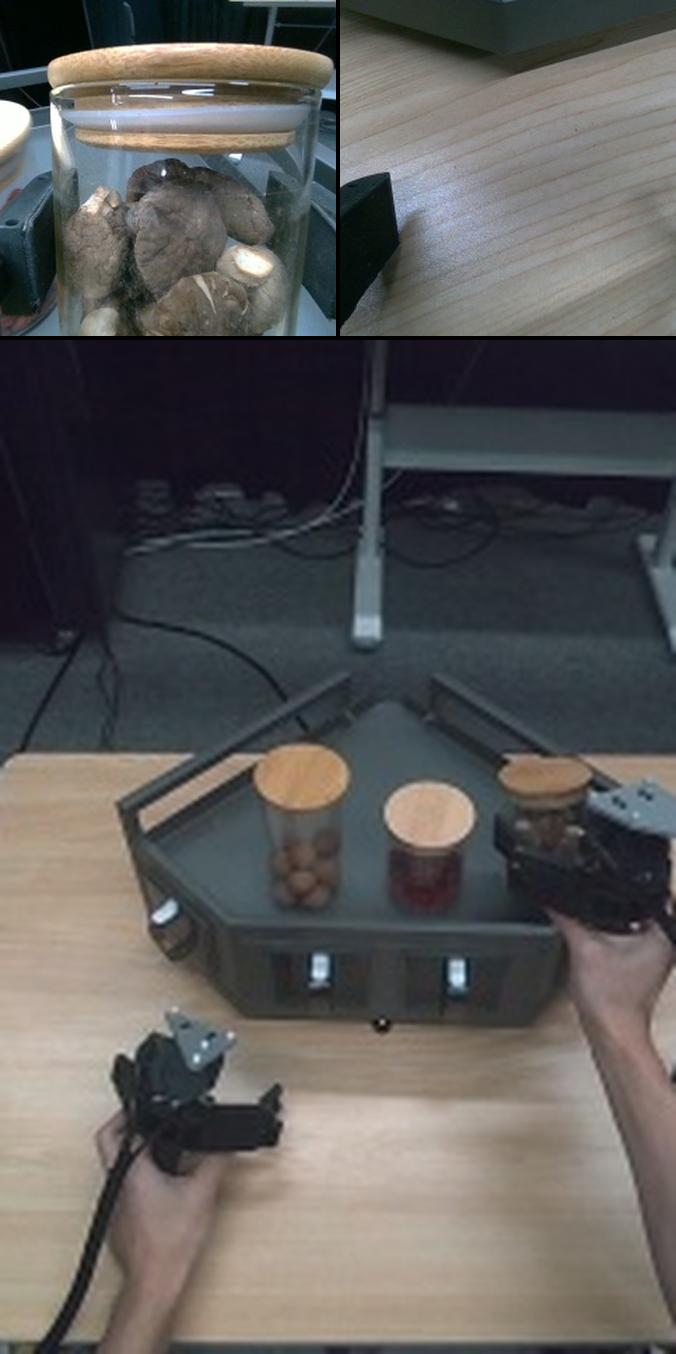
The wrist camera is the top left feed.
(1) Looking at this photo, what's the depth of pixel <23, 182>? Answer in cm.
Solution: 10.3 centimeters
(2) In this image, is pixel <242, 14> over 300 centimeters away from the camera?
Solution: no
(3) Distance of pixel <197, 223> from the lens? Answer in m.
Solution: 0.058 meters
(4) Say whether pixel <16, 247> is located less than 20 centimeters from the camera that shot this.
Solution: yes
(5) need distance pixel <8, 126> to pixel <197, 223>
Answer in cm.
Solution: 8.0 centimeters
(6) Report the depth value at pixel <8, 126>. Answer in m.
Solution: 0.103 meters
